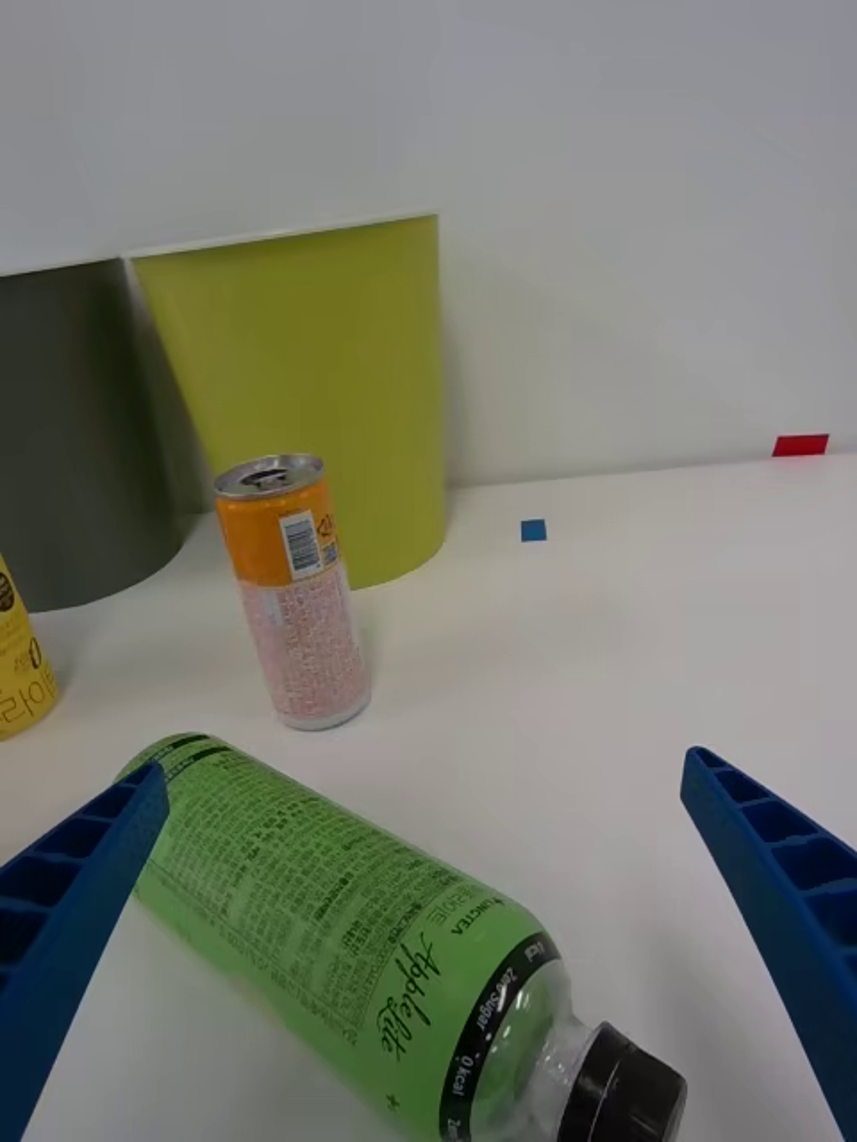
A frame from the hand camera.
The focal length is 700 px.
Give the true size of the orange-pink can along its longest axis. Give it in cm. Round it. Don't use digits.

fourteen centimetres

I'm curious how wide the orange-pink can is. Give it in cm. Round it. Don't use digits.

five centimetres

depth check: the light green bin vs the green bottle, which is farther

the light green bin

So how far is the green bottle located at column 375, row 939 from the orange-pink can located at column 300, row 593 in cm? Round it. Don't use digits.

seventeen centimetres

